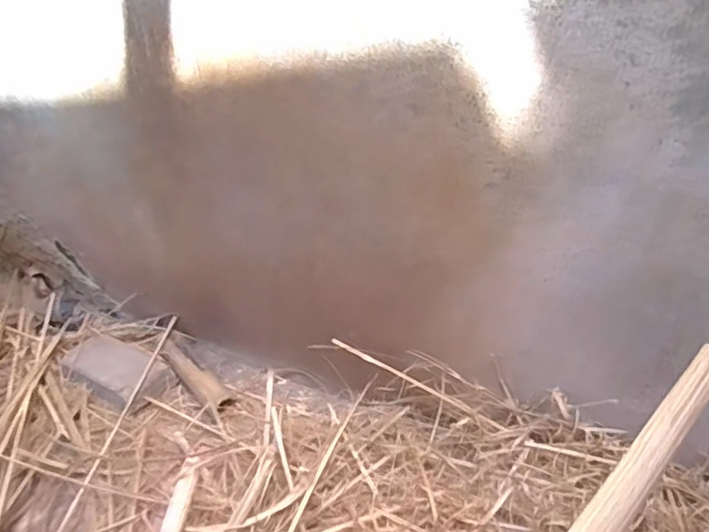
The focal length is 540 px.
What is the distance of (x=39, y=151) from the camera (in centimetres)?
110.8

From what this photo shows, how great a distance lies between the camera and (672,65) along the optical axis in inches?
21.29

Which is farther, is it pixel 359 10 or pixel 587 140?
pixel 359 10

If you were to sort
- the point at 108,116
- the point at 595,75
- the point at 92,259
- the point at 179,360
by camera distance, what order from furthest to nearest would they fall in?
1. the point at 92,259
2. the point at 179,360
3. the point at 108,116
4. the point at 595,75

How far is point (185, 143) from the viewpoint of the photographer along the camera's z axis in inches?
37.01

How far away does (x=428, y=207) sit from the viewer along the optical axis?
78.1cm

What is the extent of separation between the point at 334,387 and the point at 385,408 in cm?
14.8

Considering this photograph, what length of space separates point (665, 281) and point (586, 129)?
22.4 cm

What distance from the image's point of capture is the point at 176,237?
1.102 meters

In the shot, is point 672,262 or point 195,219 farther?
point 195,219

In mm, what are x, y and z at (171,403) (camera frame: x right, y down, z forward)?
(-365, 275, 1109)

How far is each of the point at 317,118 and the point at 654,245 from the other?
482mm

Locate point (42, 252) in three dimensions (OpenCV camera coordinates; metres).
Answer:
(-0.712, -0.031, 1.288)

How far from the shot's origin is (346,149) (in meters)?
0.810

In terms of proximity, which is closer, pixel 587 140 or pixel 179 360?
pixel 587 140

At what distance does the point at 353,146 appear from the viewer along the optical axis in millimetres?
801

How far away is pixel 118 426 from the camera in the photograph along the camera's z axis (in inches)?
41.26

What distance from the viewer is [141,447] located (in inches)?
40.51

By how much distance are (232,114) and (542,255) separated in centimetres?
50.8

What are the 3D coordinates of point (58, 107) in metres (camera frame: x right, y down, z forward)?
(-0.516, -0.277, 0.981)

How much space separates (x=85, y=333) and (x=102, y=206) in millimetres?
291

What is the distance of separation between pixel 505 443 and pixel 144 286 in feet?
2.741

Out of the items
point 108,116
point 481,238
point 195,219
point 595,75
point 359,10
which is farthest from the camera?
point 195,219
